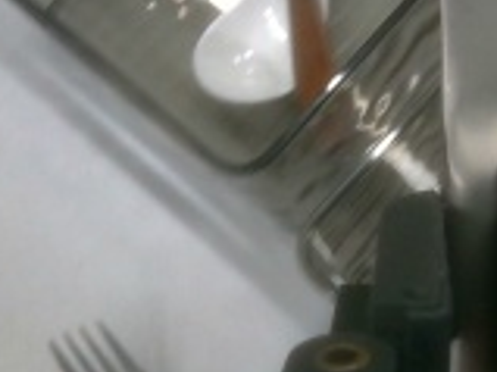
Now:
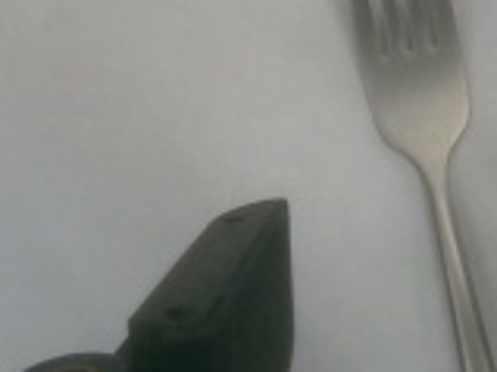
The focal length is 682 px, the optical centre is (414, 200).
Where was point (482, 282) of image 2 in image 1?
out of view
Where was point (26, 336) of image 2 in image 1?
out of view
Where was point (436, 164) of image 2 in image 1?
out of view
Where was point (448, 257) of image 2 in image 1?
out of view
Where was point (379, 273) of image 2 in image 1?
out of view
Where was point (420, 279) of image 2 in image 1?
out of view
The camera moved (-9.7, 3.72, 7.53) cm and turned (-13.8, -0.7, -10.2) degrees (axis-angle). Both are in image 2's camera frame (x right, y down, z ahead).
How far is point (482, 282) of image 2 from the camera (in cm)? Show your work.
Match in image 1: out of view, so can't triangulate
Estimated depth ≈ 16.2 cm
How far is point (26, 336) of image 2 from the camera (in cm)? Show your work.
Match in image 1: out of view, so can't triangulate
Estimated depth ≈ 16.6 cm
